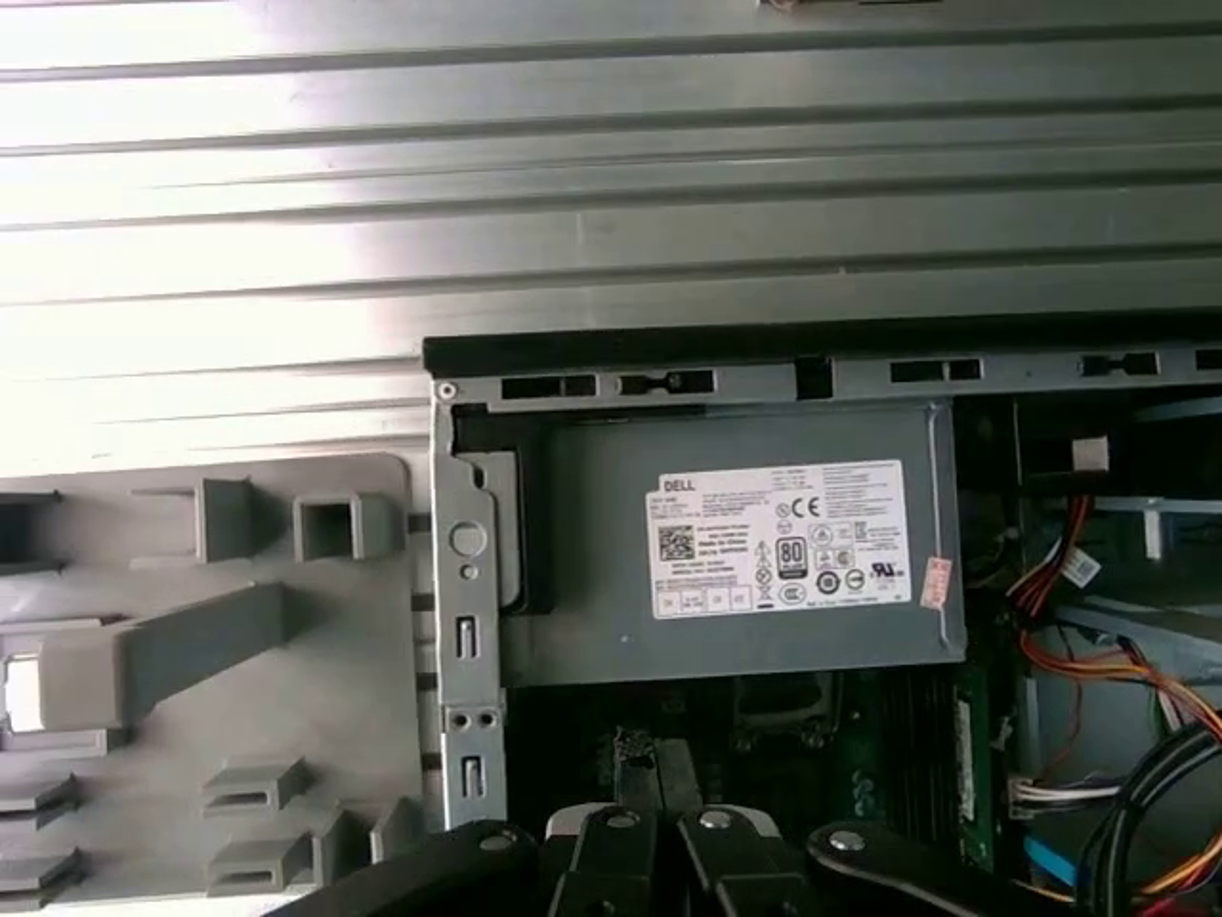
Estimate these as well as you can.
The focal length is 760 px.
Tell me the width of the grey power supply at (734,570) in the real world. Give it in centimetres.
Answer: Somewhere near 7.8 centimetres.
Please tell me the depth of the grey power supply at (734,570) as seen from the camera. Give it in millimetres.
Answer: Its depth is about 224 millimetres.
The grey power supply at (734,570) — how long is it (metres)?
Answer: Around 0.123 metres, longest side.
